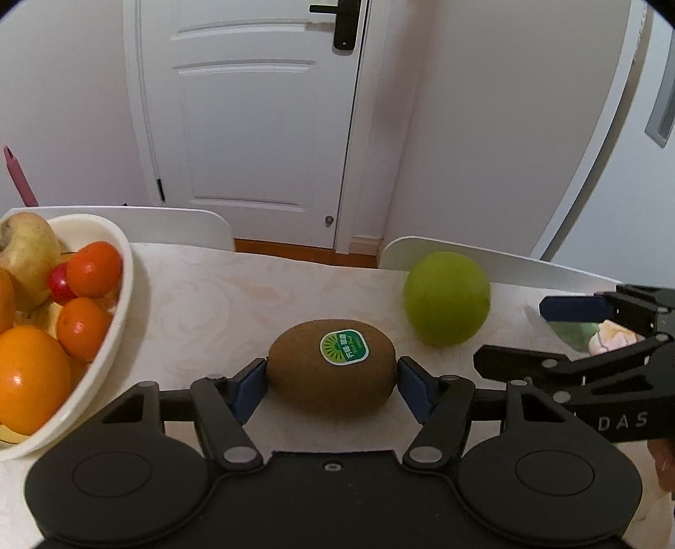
Sweeping a sheet leftward across the whole view, which ends up covered first: the green apple or the brown kiwi? Format: JSON
Answer: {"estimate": "the green apple"}
False or true: from the camera, it is false that the brown kiwi is left of the green apple? Format: JSON
Answer: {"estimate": "false"}
